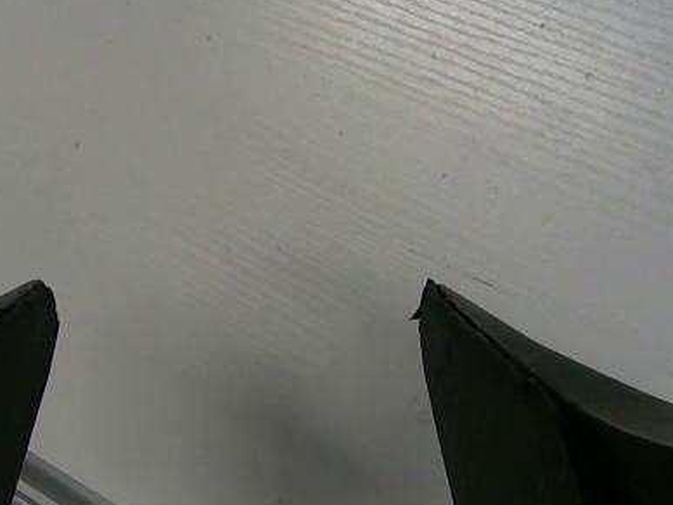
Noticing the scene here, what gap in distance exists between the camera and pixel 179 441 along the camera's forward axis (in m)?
0.279

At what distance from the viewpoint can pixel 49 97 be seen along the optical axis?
27.1 centimetres

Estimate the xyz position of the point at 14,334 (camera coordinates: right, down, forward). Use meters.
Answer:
(-0.059, 0.015, 0.120)

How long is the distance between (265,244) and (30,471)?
15.1 centimetres

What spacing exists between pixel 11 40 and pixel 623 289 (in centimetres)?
26.0

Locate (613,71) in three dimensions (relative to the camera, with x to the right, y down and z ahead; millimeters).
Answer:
(94, -62, 240)

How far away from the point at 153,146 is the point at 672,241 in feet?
0.635

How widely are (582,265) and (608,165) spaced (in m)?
0.036

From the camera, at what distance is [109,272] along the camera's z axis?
275 millimetres

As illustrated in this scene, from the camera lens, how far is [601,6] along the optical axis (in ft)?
0.781

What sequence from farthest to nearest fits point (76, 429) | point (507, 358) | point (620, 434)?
1. point (76, 429)
2. point (507, 358)
3. point (620, 434)

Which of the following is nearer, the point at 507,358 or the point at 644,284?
the point at 507,358

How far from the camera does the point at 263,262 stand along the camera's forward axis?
26.5 centimetres

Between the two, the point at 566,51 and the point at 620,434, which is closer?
the point at 620,434

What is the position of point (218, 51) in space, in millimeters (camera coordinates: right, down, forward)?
(-46, -79, 259)

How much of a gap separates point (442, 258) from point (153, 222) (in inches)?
4.52

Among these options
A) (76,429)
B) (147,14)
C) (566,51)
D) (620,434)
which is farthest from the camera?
(76,429)

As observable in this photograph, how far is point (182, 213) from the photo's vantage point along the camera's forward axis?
0.268m

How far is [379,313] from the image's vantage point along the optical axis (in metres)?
0.260

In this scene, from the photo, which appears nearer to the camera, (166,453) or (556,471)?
(556,471)

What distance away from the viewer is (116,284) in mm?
275

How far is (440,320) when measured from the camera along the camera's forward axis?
0.137 m

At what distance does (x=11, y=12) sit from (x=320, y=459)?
225 millimetres
